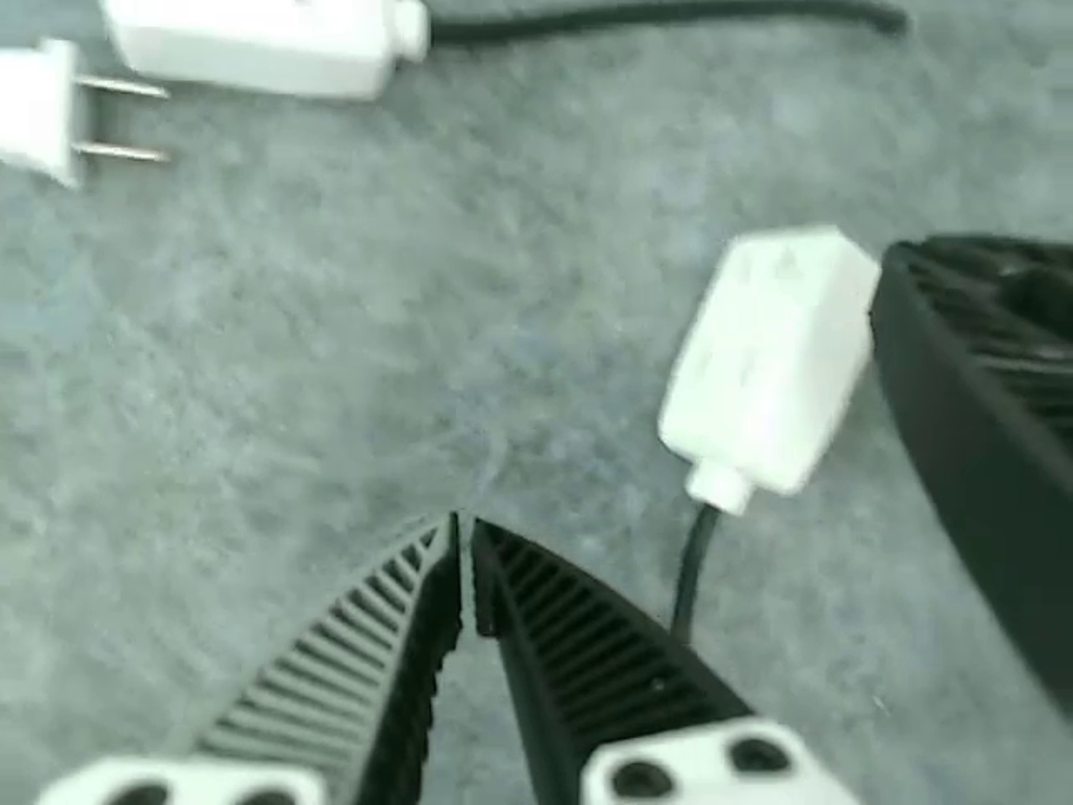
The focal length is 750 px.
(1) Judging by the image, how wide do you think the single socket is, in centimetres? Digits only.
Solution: 4
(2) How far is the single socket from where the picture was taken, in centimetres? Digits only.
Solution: 15
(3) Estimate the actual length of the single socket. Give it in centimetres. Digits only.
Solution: 6
